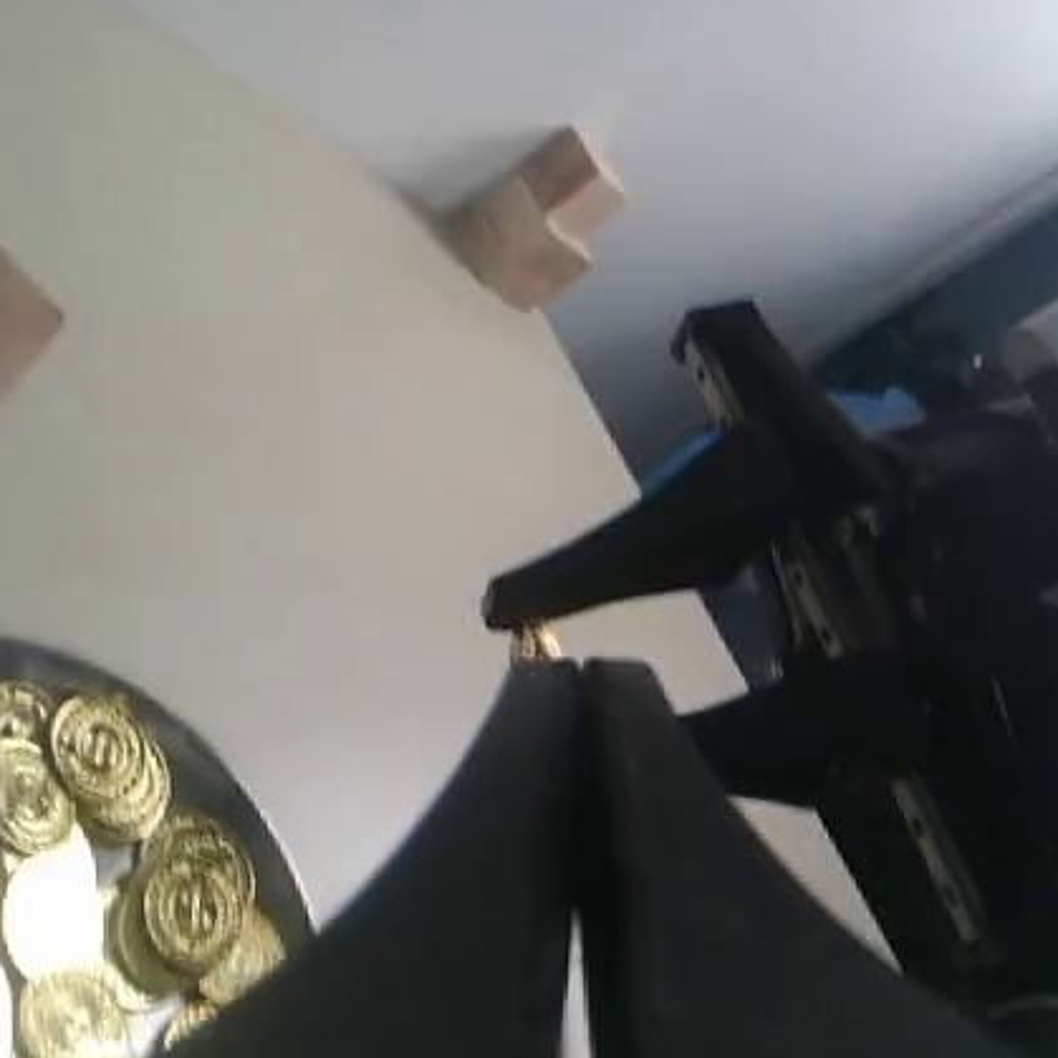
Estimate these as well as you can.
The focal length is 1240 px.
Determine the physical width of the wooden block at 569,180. 0.063 meters.
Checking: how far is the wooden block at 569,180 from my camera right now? 1.008 meters.
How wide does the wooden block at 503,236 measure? 0.075 meters.
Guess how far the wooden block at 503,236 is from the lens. 1.019 meters.
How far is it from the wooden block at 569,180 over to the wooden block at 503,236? 0.070 meters.
